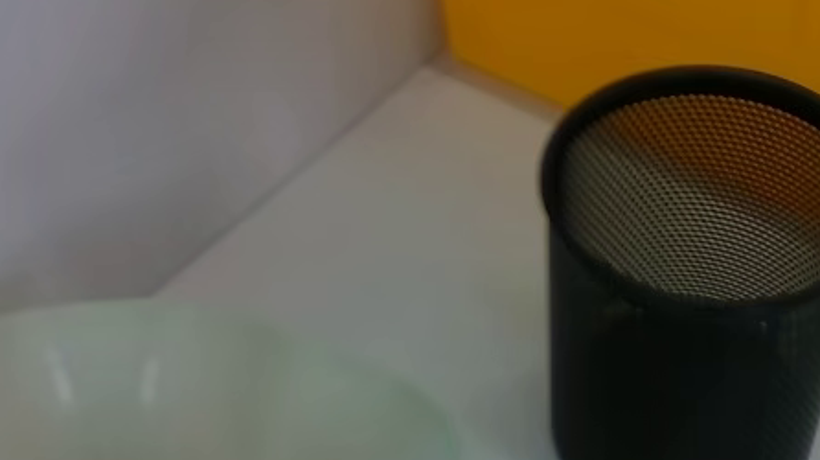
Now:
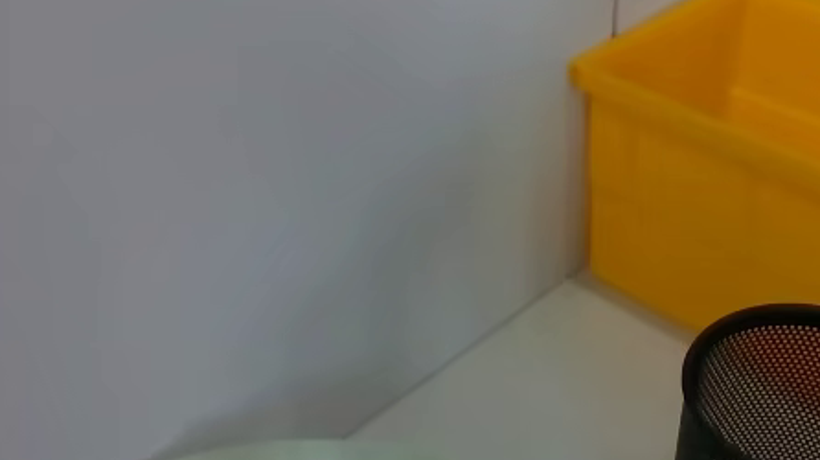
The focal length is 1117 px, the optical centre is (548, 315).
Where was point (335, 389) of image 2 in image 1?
[126, 230]
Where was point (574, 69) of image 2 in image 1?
out of view
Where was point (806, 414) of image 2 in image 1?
[710, 208]
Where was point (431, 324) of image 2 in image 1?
[247, 137]
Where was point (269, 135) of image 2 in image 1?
out of view
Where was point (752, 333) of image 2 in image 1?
[633, 111]
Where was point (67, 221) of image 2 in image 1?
out of view
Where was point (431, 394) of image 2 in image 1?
[262, 224]
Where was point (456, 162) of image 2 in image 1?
out of view
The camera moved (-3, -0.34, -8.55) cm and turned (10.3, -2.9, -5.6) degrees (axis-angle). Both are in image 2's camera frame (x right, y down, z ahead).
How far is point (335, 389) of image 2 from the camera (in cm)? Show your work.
In image 1: (126, 230)
Lens distortion: small
Corrected for the turn = (126, 230) rotated by (-10.3, 2.9, 5.6) degrees = (190, 393)
Disparity in x = 190 - 335 = -145 px
Pixels from centre = 190 - 548 = -358 px
Depth = (focal length · move right - pixels from centre · move ahead) / disparity = (1117 · (-3) - (-358) · (-8.55)) / (-145) = (-3351 - 3060.9) / (-145) = -6411.9 / (-145) = 44.2 cm
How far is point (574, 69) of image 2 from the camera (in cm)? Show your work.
In image 1: out of view, so can't triangulate
Depth by eye ≈ 47.9 cm
